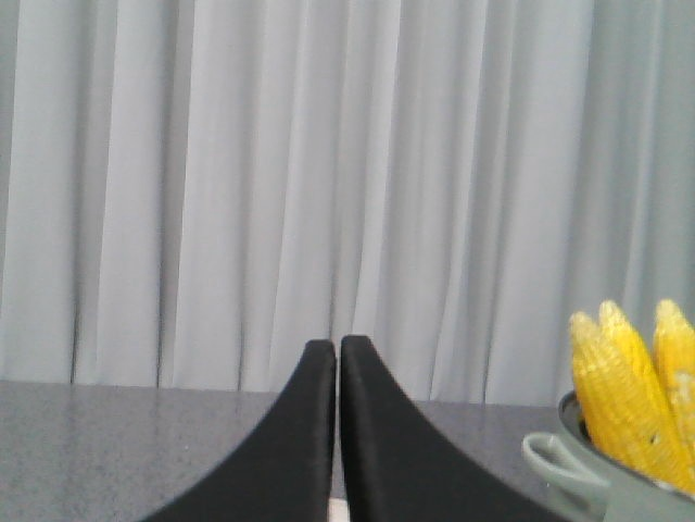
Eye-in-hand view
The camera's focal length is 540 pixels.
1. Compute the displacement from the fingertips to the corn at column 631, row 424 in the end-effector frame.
20.7 cm right, 18.4 cm down and 19.4 cm forward
